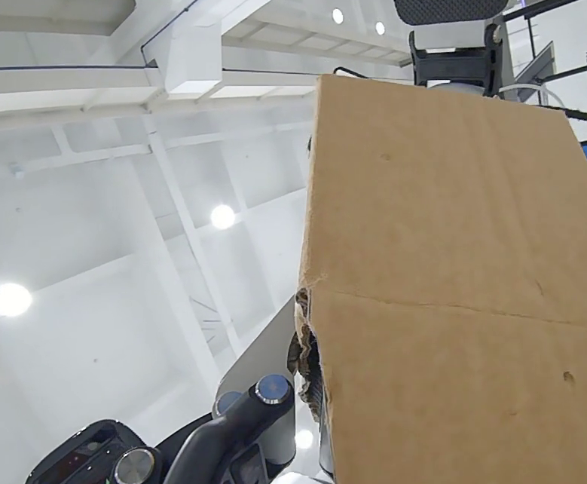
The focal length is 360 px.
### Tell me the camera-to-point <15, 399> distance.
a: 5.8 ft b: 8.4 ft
b

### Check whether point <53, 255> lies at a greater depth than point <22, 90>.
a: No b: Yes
b

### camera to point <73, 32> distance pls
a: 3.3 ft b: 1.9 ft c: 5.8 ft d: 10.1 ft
d

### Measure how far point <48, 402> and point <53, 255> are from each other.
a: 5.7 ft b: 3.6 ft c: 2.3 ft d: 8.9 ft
b

